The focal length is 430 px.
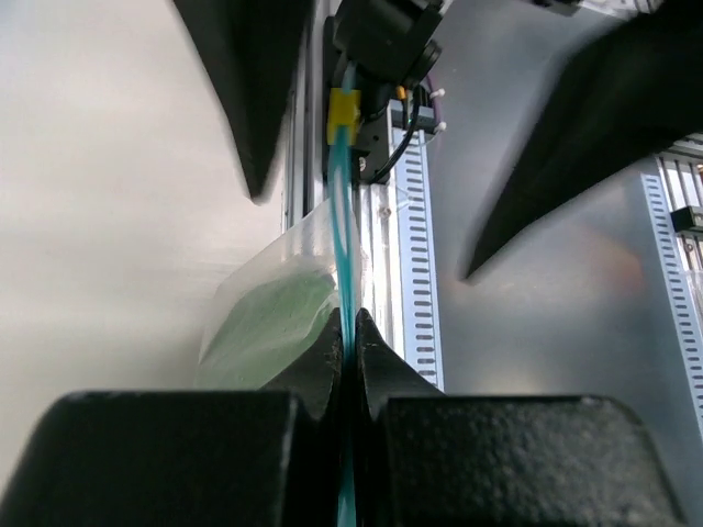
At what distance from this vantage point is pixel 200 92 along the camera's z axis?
410 mm

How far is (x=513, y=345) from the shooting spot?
44.4 centimetres

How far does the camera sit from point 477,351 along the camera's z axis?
16.85 inches

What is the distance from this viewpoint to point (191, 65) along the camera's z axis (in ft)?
1.361

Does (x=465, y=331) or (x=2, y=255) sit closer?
(x=2, y=255)

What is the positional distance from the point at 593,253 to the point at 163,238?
0.479 meters

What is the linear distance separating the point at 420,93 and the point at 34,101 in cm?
37.2

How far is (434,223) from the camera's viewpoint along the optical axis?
1.485 feet

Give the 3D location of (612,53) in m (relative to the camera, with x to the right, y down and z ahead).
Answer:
(0.051, -0.043, 0.084)

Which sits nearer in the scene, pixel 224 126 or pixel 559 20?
pixel 224 126

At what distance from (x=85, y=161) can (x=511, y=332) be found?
0.430m

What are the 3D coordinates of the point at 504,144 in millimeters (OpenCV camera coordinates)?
(181, -149, 519)

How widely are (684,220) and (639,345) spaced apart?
0.198 m

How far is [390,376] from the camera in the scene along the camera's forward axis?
0.090 meters

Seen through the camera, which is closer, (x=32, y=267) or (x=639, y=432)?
(x=639, y=432)

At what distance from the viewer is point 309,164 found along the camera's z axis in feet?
1.396

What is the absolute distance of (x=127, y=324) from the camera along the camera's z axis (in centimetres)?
33.4
